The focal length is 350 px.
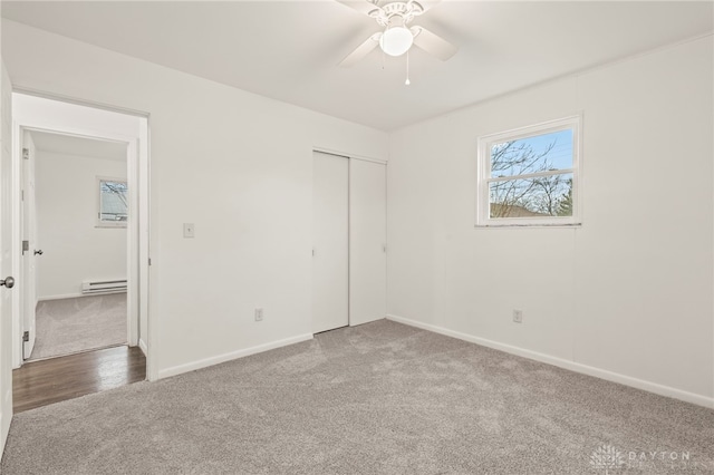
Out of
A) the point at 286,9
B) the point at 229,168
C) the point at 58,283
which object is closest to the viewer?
the point at 286,9

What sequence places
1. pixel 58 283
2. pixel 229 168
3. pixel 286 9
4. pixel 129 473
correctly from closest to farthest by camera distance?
pixel 129 473, pixel 286 9, pixel 229 168, pixel 58 283

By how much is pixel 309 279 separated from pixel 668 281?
116 inches

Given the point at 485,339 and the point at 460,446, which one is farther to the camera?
the point at 485,339

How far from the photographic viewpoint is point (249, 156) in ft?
10.4

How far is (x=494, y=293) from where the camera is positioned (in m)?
3.38

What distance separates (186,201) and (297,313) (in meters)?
1.52

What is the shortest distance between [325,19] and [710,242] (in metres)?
2.83

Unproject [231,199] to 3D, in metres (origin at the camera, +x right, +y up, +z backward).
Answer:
(-1.11, 0.34, -3.06)

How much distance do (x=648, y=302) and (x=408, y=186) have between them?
2.49 meters

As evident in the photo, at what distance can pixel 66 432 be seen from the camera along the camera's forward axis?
6.50 ft

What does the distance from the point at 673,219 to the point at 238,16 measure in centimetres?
313

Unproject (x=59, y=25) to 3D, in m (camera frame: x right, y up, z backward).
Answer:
(-1.84, 1.32, -2.14)

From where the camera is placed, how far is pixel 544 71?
274cm

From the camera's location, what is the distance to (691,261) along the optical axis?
231 cm

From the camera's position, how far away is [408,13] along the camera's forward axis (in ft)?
6.11

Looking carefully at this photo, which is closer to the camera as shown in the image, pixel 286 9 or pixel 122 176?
pixel 286 9

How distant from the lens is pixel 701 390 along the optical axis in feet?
7.48

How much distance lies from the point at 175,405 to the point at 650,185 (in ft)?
11.9

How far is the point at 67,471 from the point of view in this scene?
65.5 inches

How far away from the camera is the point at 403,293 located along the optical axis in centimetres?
427

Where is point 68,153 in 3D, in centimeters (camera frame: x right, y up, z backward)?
(-482, 141, -577)

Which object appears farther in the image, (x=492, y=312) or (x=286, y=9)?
(x=492, y=312)
